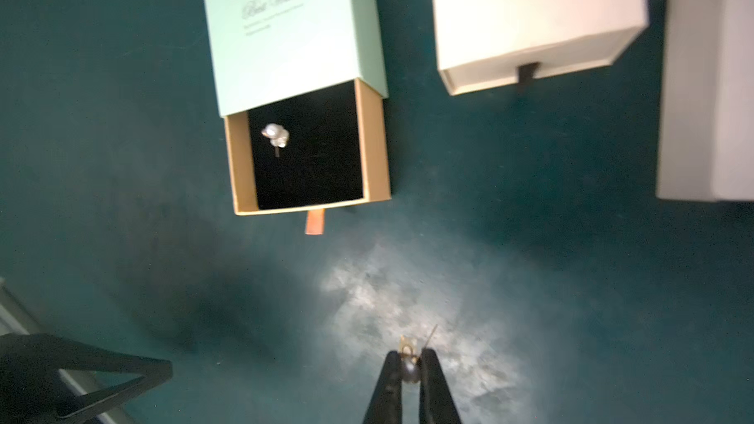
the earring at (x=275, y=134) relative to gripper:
79 millimeters left, 53 millimeters up, 103 millimeters forward
